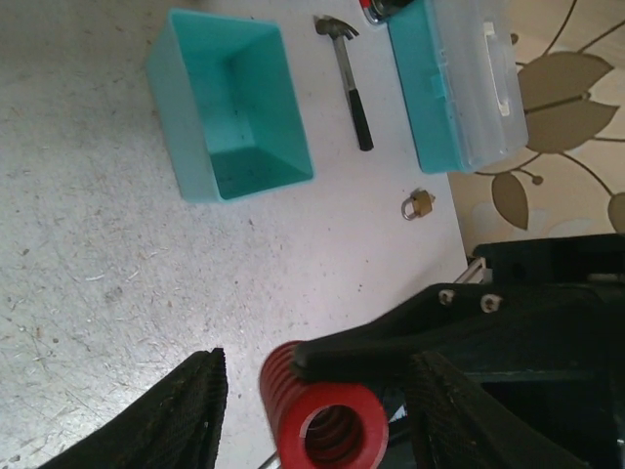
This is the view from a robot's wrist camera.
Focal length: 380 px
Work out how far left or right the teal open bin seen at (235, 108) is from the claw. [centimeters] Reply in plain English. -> It's 8.8 cm left.
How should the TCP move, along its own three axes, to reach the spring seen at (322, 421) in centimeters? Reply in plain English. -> Estimate: 0.0 cm right, 2.2 cm down and 0.3 cm forward.
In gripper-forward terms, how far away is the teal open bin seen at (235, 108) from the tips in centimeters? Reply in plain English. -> Roughly 32.9 cm.
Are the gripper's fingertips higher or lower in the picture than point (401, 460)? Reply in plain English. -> The gripper's fingertips are higher in the picture.
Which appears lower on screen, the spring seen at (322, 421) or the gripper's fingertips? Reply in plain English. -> The spring seen at (322, 421) is lower in the picture.
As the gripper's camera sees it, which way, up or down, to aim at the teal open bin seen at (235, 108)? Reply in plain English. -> The gripper should go up.
